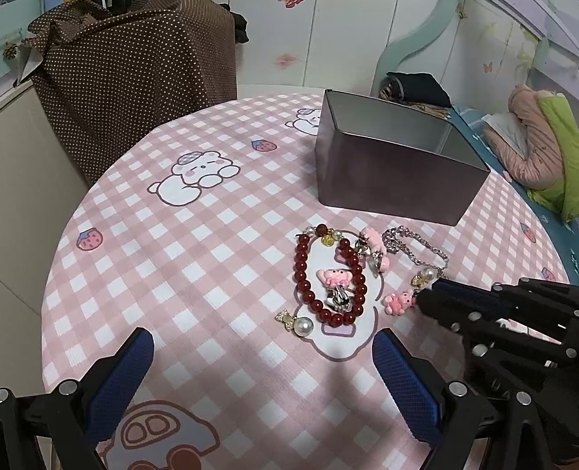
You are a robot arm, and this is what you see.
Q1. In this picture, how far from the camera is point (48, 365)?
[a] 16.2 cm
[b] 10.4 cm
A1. b

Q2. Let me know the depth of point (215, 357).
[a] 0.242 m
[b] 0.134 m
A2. b

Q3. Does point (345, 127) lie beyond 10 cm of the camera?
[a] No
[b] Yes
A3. b

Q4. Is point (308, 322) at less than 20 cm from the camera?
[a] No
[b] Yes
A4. b

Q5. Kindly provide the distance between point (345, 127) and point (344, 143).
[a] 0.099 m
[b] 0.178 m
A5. a

